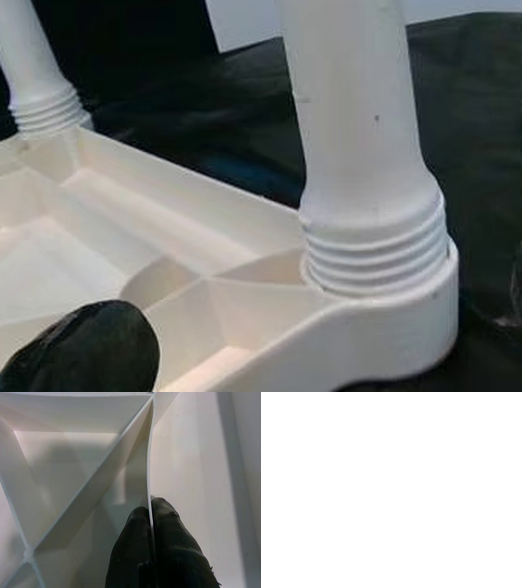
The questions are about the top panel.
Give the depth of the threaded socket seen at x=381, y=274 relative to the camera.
186 mm.
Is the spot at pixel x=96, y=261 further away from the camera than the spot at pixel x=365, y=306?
Yes.
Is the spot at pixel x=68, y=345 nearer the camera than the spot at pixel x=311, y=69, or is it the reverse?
The spot at pixel x=68, y=345.
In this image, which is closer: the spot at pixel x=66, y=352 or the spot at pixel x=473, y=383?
The spot at pixel x=66, y=352.
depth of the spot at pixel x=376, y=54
170 mm.
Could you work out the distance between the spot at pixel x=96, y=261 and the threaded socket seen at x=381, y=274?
166 mm.
